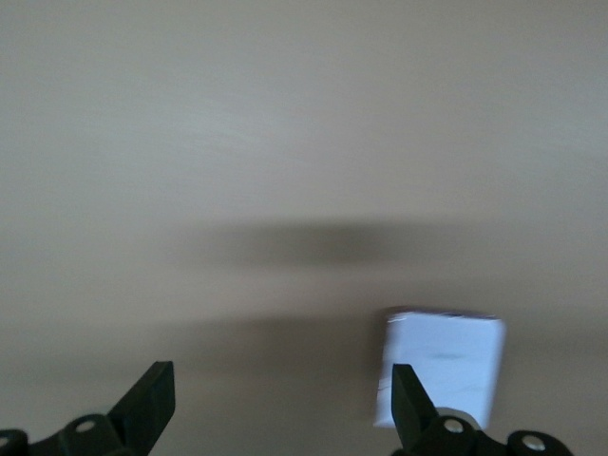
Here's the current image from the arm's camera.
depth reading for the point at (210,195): 0.253 m.
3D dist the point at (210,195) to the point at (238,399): 0.153 m.
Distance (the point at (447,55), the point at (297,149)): 0.120 m.
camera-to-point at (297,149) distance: 0.252 m.
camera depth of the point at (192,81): 0.242 m.
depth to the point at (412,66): 0.247 m.
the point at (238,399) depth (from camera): 0.274 m.
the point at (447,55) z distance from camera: 0.248 m.
